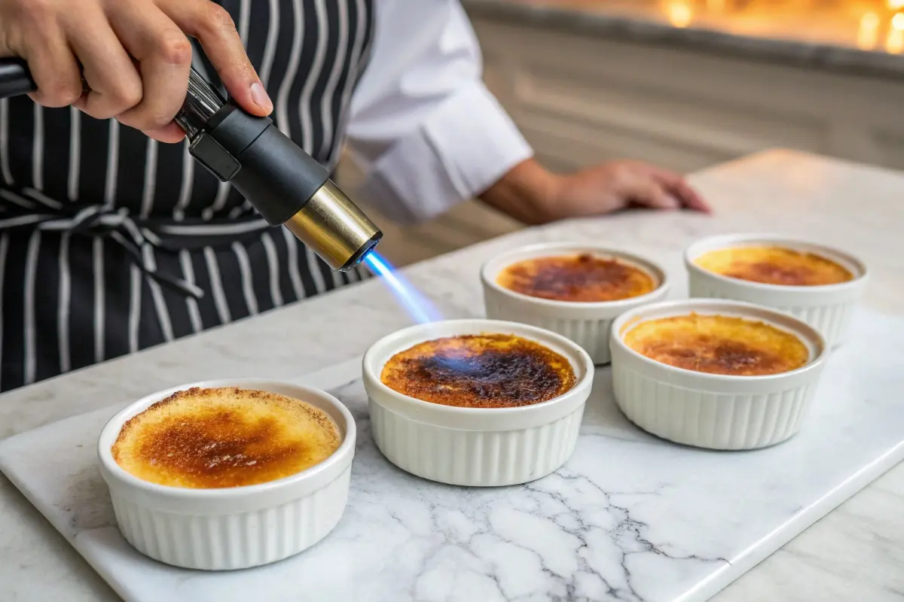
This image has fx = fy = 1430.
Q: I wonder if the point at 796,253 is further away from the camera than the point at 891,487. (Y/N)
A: Y
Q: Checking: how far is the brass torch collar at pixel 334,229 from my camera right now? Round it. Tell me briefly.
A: I'd say 57 cm.
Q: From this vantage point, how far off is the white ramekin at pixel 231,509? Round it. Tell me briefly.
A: Maybe 51 cm.
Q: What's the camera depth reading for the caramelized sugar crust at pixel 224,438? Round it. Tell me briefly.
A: Looks like 55 cm.
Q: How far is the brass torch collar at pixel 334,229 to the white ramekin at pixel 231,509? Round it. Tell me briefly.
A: Close to 12 cm.
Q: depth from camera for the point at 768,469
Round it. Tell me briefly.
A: That's 59 cm.
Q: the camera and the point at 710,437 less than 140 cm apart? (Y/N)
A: Y
